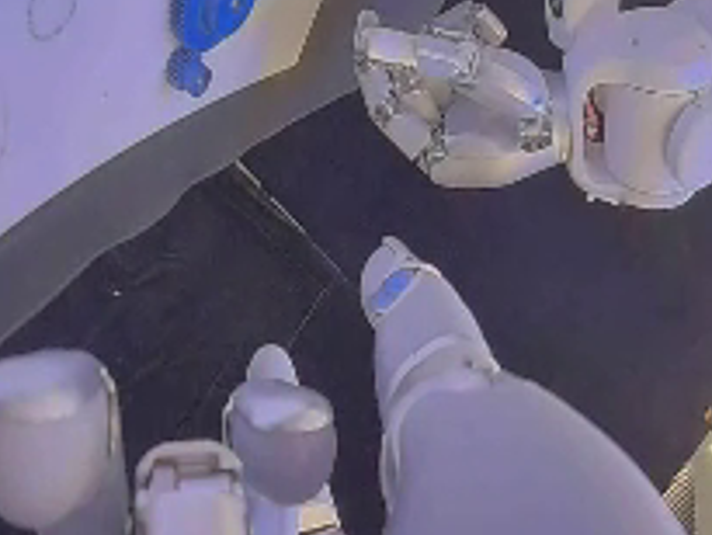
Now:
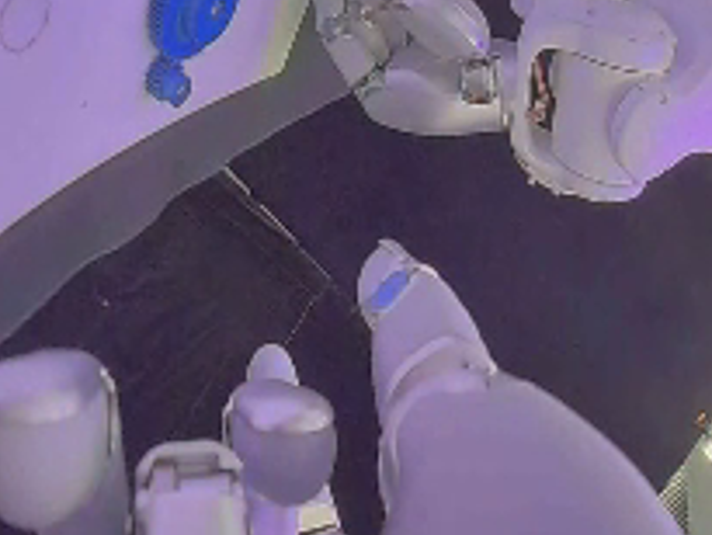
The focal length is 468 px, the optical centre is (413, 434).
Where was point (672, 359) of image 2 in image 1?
[679, 356]
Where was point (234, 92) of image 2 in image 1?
[250, 84]
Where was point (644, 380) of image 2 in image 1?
[651, 376]
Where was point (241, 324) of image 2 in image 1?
[252, 315]
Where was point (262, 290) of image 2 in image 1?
[272, 282]
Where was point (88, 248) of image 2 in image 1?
[106, 235]
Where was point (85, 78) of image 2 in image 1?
[108, 67]
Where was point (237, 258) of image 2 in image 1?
[248, 251]
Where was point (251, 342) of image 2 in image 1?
[258, 336]
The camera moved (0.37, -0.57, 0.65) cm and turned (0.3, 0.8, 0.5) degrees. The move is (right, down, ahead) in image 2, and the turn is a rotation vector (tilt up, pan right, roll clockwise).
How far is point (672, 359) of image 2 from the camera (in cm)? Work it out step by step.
Same point in image 1: (679, 356)
Lens distortion: too large to triangulate
Depth ≈ 100.2 cm
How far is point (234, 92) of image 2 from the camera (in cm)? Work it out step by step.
Same point in image 1: (250, 84)
Lens distortion: too large to triangulate
Depth ≈ 30.7 cm
